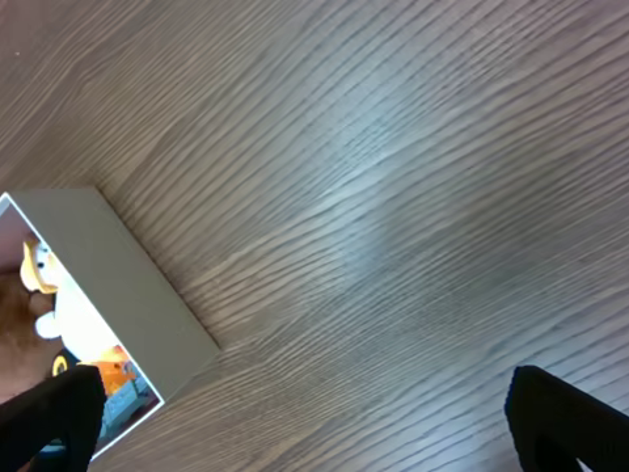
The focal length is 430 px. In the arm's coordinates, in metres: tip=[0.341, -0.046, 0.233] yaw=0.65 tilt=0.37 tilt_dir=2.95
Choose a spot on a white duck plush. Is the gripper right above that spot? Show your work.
White duck plush: pixel (76, 323)
Where the gripper would land: (379, 231)
Offset right in the picture ≈ -0.228 m
Offset up in the picture ≈ -0.073 m
Picture right, in the arm's axes = (cos(yaw), sin(yaw)) = (cos(0.65), sin(0.65)) = (0.796, 0.605)
Picture up, in the arm's axes = (-sin(yaw), cos(yaw)) = (-0.605, 0.796)
Move = offset right × picture right + offset up × picture up = -0.228 × (0.796, 0.605) + (-0.073) × (-0.605, 0.796) = (-0.137, -0.196) m
New position = tip + move = (0.341, -0.046) + (-0.137, -0.196) = (0.204, -0.242) m
Length of the move = √((-0.137)² + (-0.196)²) = 0.239 m
Lined up (within 0.02 m)? 0.239 ≥ 0.02, so no
